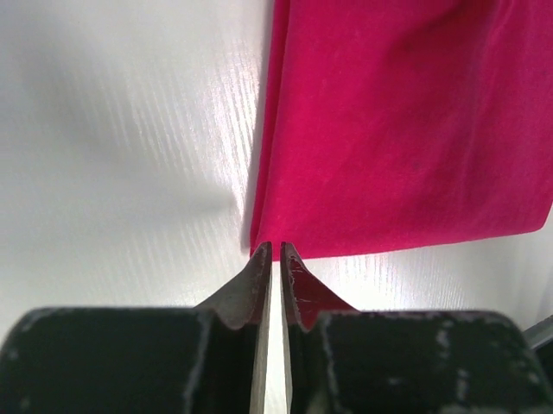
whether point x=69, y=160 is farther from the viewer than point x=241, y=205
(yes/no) No
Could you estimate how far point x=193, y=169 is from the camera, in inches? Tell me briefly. Depth: 5.9 inches.
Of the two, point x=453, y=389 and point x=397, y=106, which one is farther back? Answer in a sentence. Point x=397, y=106 is more distant.
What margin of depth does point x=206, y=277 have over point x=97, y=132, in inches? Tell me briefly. by 1.7 inches
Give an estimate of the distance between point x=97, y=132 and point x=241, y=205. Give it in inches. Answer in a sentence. My estimate is 2.7 inches.
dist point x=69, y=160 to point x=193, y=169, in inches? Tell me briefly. 1.9 inches or so.
